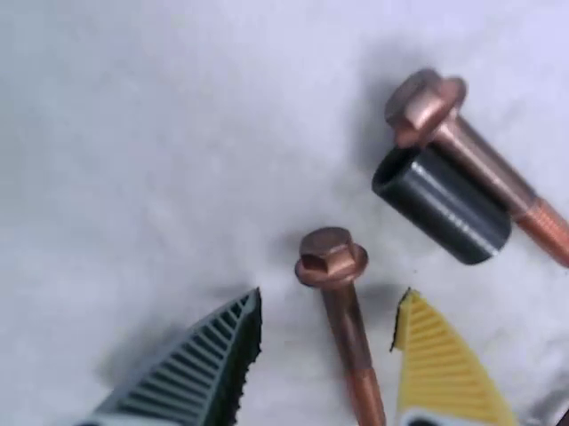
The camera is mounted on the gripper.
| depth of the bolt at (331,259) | 11 cm. |
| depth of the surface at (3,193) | 12 cm. |
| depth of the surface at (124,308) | 13 cm. |
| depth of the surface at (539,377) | 14 cm. |
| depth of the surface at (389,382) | 14 cm. |
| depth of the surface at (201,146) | 11 cm. |
